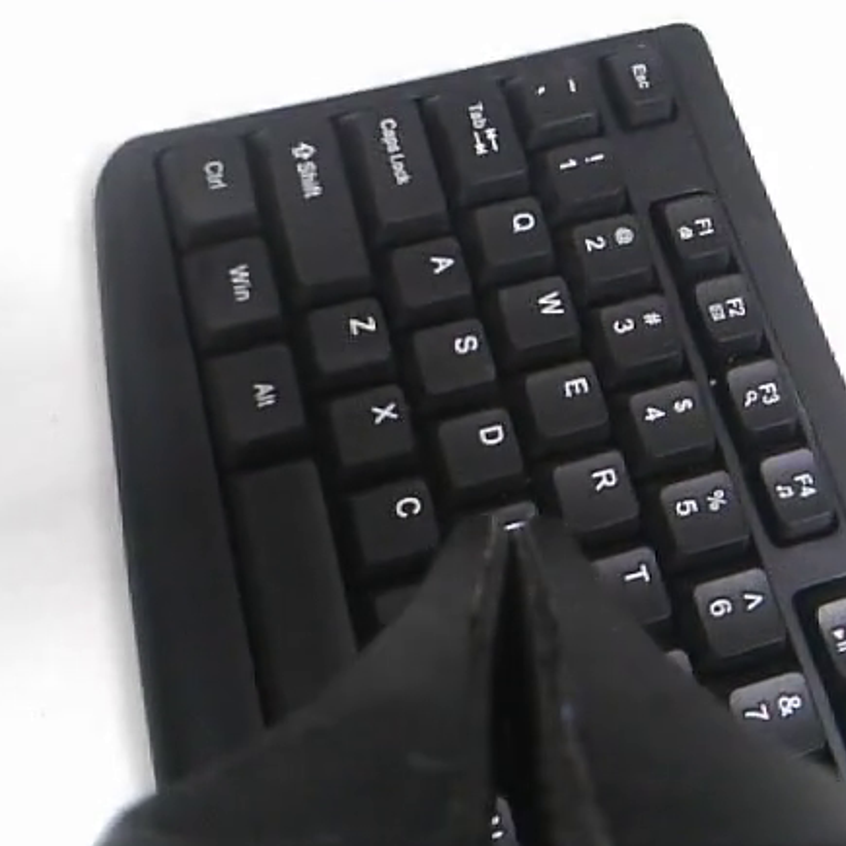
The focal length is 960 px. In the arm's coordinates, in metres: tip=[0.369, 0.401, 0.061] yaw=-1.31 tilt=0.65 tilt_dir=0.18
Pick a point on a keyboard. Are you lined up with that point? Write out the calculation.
Keyboard: pixel (504, 290)
Spot straight below the gripper: (472, 643)
Error right in the image ≈ 0.005 m
Error up in the image ≈ 0.068 m
Image right, in the arm's axes = (cos(yaw), sin(yaw)) = (cos(-1.31), sin(-1.31)) = (0.258, -0.966)
Image up, in the arm's axes = (-sin(yaw), cos(yaw)) = (0.966, 0.258)
Move = error right × image right + error up × image up = 0.005 × (0.258, -0.966) + 0.068 × (0.966, 0.258) = (0.067, 0.013) m
New position = tip + move = (0.369, 0.401) + (0.067, 0.013) = (0.436, 0.414) m
Length of the move = √(0.067² + 0.013²) = 0.068 m
Lined up (within 0.02 m)? 0.068 ≥ 0.02, so no
